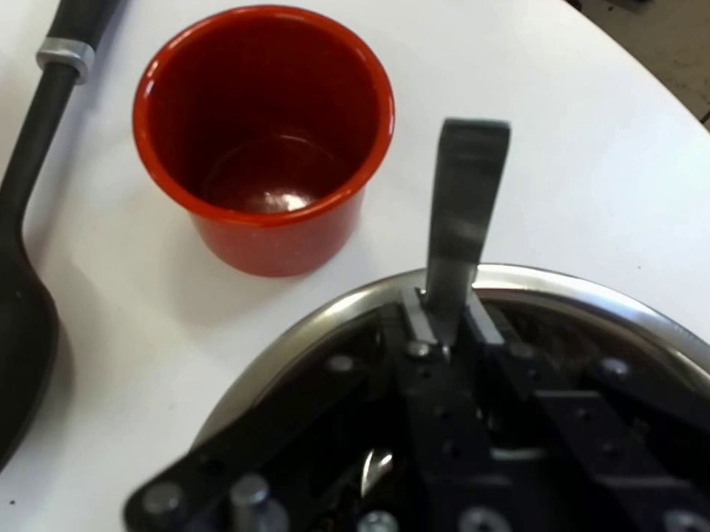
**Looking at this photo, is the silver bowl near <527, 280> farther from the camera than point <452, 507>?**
Yes.

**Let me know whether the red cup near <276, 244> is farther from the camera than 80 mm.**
Yes.

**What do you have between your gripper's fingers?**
A flat, grey metal strip, perhaps a utensil handle

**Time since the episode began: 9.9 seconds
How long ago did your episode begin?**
9.9 seconds ago

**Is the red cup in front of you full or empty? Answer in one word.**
Empty

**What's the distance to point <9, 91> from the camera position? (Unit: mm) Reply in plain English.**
From the viewpoint of this photo, point <9, 91> is 282 mm away.

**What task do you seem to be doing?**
Moving a flat metal item among kitchenware

